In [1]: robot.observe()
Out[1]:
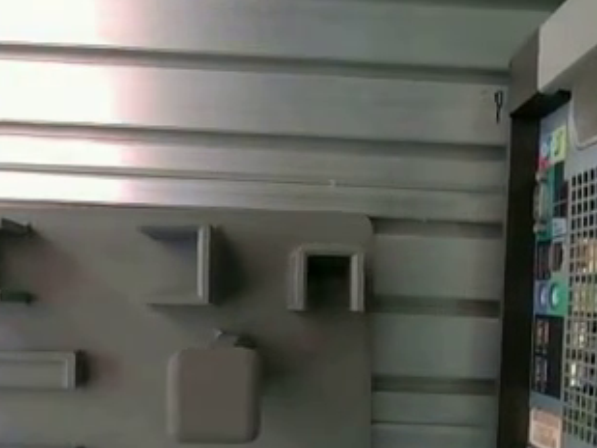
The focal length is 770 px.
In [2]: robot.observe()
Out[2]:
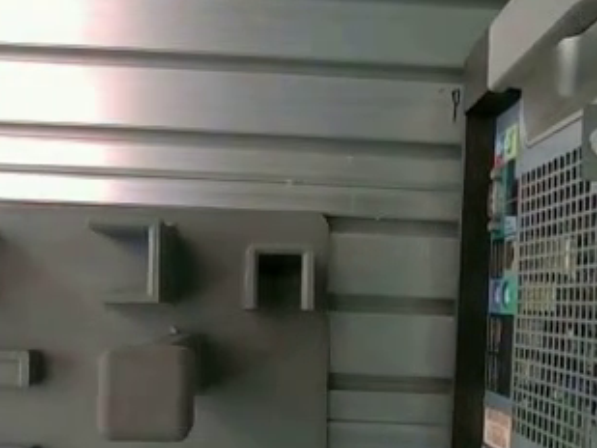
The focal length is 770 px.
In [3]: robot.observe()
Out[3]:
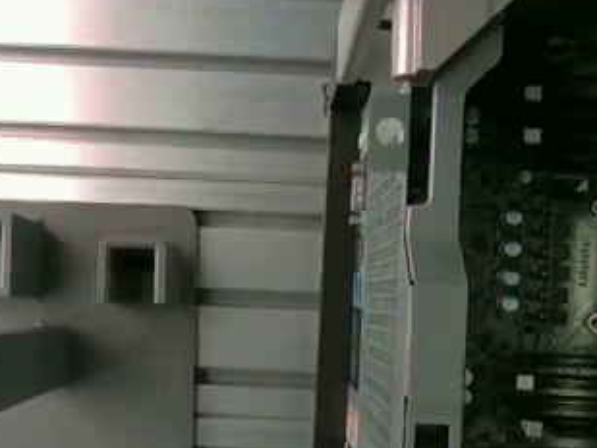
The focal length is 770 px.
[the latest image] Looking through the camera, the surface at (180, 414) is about 37.4 cm away.
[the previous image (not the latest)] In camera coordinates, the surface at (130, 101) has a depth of 39.4 cm.
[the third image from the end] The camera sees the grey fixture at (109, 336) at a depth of 37.4 cm.
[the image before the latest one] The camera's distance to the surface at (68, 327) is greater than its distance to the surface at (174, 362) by 13.6 cm.
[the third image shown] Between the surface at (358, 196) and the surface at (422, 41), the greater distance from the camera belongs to the surface at (358, 196).
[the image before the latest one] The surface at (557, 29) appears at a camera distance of 26.8 cm.
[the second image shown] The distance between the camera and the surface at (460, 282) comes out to 37.3 cm.
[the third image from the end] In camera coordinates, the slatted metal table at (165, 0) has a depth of 40.0 cm.
